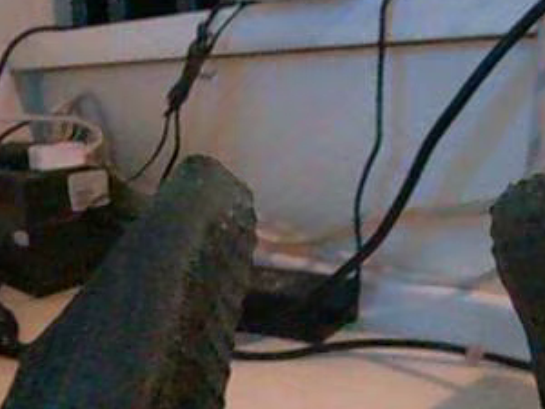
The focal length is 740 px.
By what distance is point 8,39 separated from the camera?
33.66 inches

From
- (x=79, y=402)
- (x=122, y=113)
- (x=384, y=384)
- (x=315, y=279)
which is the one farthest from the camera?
(x=122, y=113)

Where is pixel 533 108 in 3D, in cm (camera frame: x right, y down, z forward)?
(14.7, -5.4, 39.6)

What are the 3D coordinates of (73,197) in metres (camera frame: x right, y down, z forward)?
(-0.179, -0.008, 0.677)

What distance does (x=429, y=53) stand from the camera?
0.444 m

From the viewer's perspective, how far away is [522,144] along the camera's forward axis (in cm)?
40.8

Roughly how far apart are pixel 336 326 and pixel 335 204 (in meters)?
0.086

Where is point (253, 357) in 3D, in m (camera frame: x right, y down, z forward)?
(-0.012, 0.101, 0.496)

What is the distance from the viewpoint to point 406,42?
456mm

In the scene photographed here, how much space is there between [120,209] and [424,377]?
36.9 centimetres

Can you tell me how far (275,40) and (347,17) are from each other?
0.248 feet

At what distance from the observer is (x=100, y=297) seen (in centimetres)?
7.4

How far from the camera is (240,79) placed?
0.583 metres

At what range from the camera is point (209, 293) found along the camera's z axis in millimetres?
78

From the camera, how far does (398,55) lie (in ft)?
1.520

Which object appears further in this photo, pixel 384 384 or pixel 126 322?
pixel 384 384

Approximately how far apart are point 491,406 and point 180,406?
0.376 m

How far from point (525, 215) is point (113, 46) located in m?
0.657

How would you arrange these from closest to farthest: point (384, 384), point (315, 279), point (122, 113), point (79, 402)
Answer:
1. point (79, 402)
2. point (384, 384)
3. point (315, 279)
4. point (122, 113)

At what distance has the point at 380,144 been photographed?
0.485m

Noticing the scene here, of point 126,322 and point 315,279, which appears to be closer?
point 126,322

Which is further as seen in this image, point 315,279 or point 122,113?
point 122,113
